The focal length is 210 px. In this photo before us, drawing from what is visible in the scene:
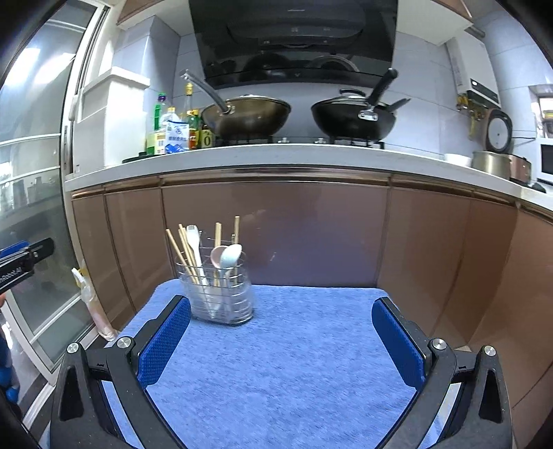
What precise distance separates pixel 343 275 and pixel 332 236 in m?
0.112

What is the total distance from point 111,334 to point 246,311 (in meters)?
0.954

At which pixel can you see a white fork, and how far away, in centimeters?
(194, 242), 40.9 centimeters

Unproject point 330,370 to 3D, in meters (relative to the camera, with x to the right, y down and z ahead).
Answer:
(0.077, 0.215, 0.283)

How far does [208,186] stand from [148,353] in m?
0.452

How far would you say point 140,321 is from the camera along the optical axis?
36.5 centimetres

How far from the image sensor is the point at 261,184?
1.494ft

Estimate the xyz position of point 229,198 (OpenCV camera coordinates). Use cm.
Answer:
(-11.9, -8.6, 47.2)

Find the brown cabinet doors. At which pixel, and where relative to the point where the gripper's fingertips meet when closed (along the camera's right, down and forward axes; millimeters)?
(277, 228), offset (-11, -53, 358)

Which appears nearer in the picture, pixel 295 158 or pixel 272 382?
pixel 272 382

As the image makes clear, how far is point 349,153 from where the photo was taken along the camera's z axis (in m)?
0.406

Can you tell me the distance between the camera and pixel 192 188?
0.471 m

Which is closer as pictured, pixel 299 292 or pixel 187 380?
pixel 187 380

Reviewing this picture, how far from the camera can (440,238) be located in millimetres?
457

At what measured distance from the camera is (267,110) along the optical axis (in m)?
0.585

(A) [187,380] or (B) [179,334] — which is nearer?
(B) [179,334]

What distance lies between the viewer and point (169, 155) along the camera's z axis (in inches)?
17.27

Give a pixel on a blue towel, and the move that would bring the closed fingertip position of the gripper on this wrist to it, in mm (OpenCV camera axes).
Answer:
[294,363], offset (20, 172, 174)

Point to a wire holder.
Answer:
(217,292)

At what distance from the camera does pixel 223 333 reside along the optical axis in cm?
36.8

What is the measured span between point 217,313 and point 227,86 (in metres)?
1.010
